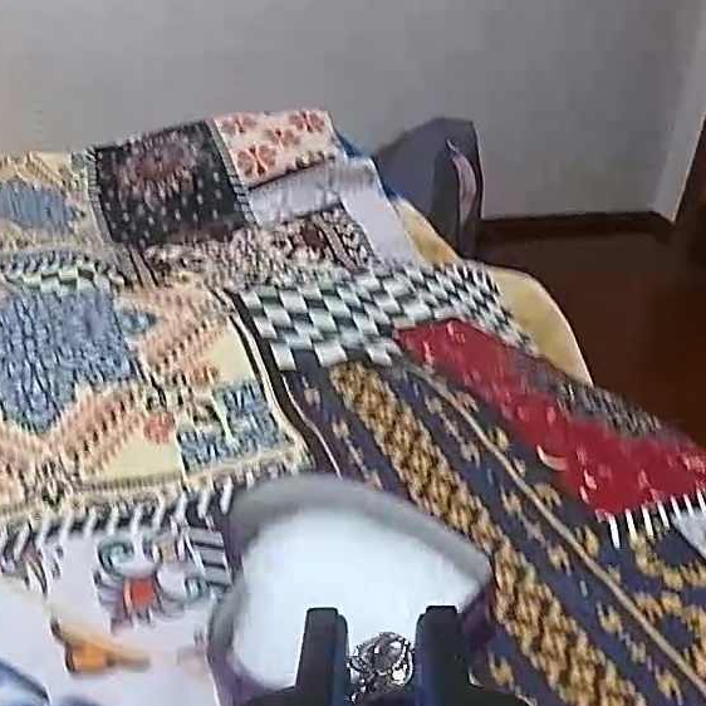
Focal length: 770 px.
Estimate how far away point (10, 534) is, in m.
0.289
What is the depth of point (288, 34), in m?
1.386
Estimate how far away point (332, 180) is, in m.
0.746
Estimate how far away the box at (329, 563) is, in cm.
27.7
